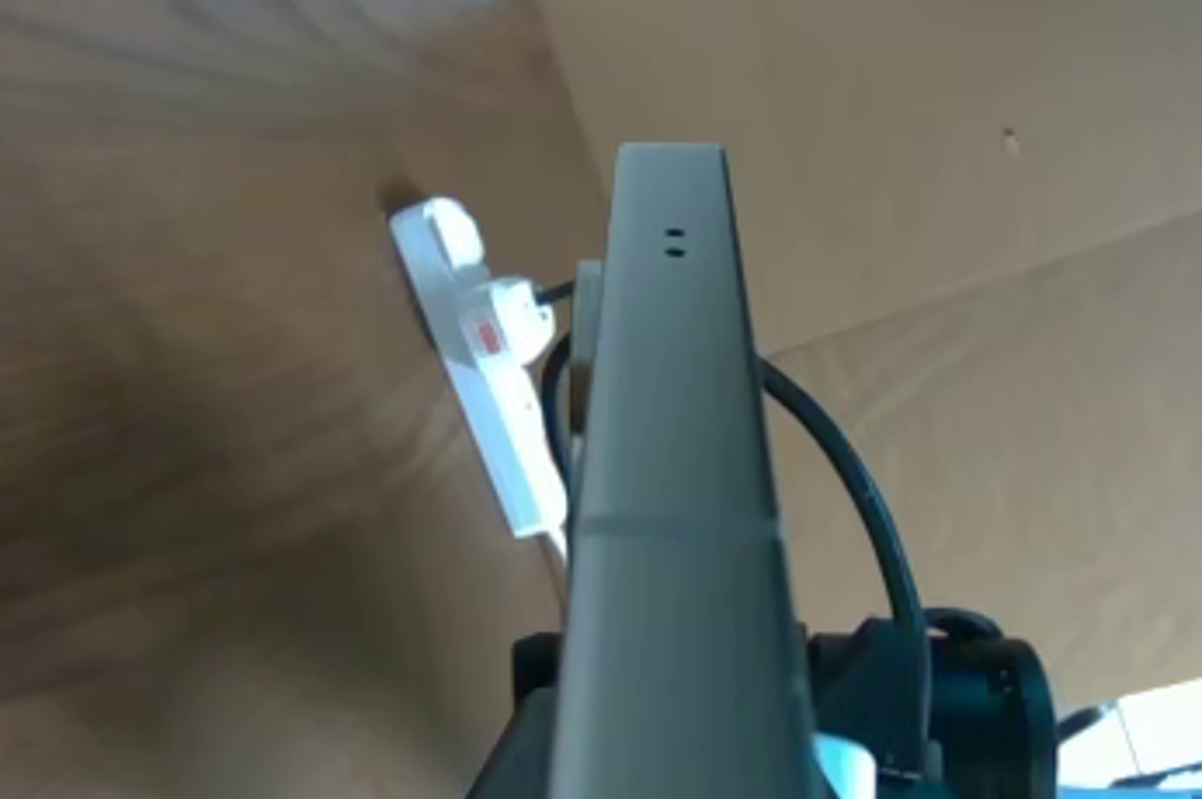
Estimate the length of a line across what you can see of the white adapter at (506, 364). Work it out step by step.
Real size ~ 6.0 cm
Edges: (452, 388), (545, 349)
Size in pixels = sqrt((545 - 452)**2 + (388 - 349)**2) = 101 px
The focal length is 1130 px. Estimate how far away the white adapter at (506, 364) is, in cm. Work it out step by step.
Depth = focal length * real size / size in pixels = 1130 * 6.0 / 101 = 67.1 cm
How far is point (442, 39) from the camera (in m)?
0.832
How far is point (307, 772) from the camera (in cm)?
44.7
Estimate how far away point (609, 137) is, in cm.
107.7
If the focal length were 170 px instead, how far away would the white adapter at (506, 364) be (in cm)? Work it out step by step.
Depth = focal length * real size / size in pixels = 170 * 6.0 / 101 = 10.1 cm
